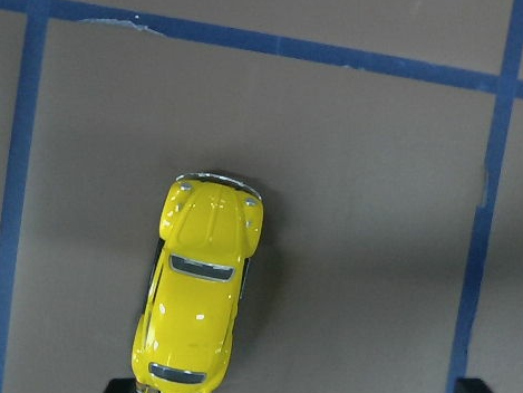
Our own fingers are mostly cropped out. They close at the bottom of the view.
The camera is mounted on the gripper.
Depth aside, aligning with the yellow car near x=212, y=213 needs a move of 30 millimeters to the left and 47 millimeters up.
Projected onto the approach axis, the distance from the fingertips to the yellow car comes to 68 millimeters.
